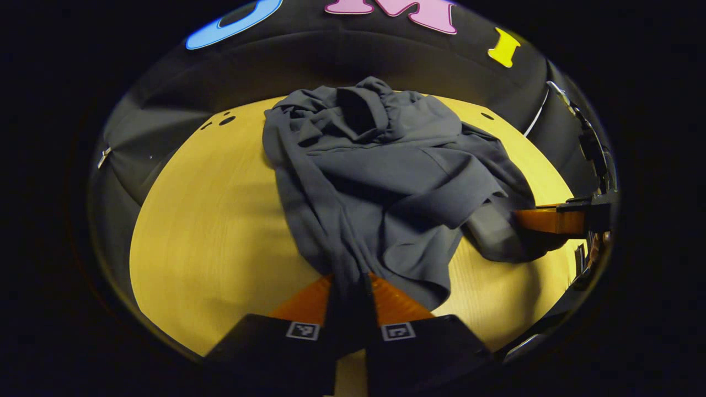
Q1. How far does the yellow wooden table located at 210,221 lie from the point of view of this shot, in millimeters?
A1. 175 mm

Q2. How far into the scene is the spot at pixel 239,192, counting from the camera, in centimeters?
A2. 20.4 cm

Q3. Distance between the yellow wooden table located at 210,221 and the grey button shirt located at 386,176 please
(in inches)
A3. 8.8 in

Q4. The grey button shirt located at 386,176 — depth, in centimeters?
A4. 15.6 cm

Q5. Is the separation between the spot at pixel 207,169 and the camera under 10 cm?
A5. nope

